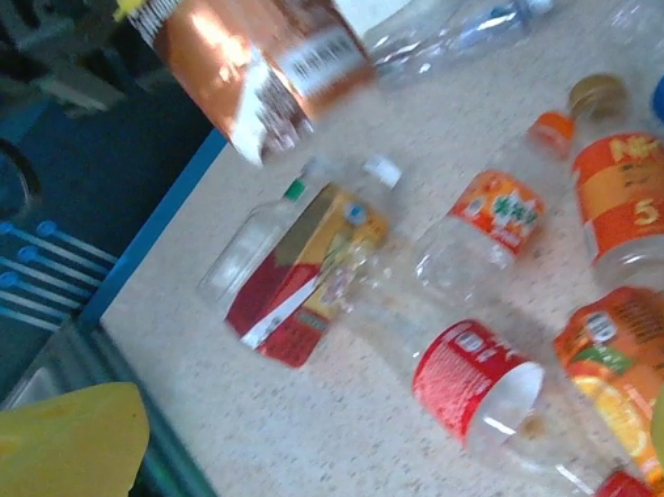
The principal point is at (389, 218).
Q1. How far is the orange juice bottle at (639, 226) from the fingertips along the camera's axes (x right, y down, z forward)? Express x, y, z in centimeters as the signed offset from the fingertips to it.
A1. [12.8, -3.0, 17.1]

